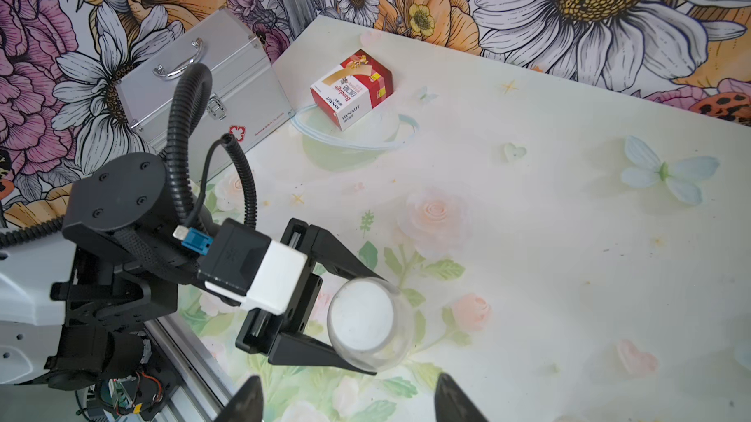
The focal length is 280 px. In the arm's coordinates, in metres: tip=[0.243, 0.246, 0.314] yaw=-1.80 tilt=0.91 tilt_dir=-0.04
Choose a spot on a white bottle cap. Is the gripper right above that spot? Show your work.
White bottle cap: at (362, 314)
Where the gripper would land: (405, 370)
Error right in the image ≈ -0.007 m
Error up in the image ≈ 0.031 m
Image right, in the arm's axes = (cos(yaw), sin(yaw)) = (cos(-1.80), sin(-1.80)) = (-0.227, -0.974)
Image up, in the arm's axes = (-sin(yaw), cos(yaw)) = (0.974, -0.227)
Move = error right · image right + error up · image up = -0.007 · (-0.227, -0.974) + 0.031 · (0.974, -0.227) = (0.032, 0.000) m
Target = tip + move = (0.243, 0.246) + (0.032, 0.000) = (0.275, 0.246) m
Length of the move = √(0.032² + 0.000²) = 0.032 m
Lined up (within 0.02 m)? 0.032 ≥ 0.02, so no
